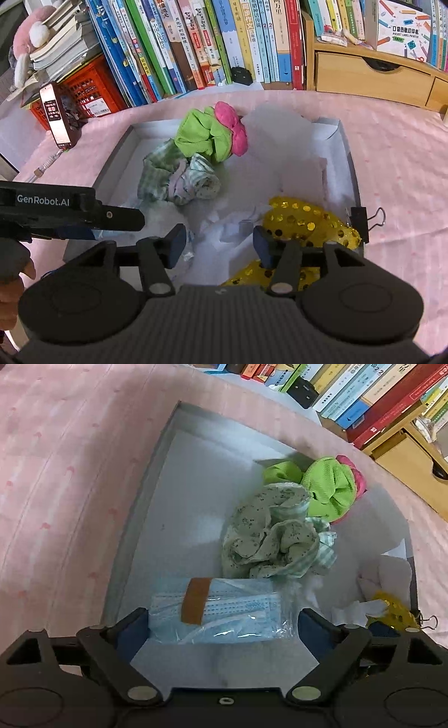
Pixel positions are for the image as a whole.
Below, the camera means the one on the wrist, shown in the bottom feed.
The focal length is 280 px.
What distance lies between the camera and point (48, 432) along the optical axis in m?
0.184

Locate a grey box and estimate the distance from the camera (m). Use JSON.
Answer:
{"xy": [137, 518], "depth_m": 0.178}

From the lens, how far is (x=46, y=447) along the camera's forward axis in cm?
18.0

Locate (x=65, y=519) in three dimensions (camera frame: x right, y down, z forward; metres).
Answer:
(-0.110, -0.019, 0.173)

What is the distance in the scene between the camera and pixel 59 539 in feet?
0.546

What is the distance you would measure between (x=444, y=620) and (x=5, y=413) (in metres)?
0.618

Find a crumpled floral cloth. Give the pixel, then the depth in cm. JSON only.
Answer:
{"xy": [273, 533], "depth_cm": 17.9}

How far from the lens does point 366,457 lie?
0.361 metres

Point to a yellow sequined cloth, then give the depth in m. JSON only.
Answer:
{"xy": [393, 608], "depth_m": 0.214}

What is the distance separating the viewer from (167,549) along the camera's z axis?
0.637 feet

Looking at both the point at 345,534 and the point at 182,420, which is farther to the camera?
the point at 345,534

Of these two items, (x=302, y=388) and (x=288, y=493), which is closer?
(x=288, y=493)

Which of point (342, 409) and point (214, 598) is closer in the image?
point (214, 598)

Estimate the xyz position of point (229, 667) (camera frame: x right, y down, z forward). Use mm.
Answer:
(3, 84, 182)

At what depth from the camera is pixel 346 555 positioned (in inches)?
10.43

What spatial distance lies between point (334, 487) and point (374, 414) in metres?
0.216

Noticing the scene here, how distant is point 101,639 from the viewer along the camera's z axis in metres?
0.086

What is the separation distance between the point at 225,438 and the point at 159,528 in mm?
103

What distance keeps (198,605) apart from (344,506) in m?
0.156

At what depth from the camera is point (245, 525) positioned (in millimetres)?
203
